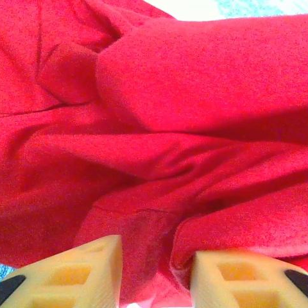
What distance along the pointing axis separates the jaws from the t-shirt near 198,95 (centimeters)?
Around 4.1 centimeters
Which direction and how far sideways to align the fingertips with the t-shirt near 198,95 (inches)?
0.8 inches right
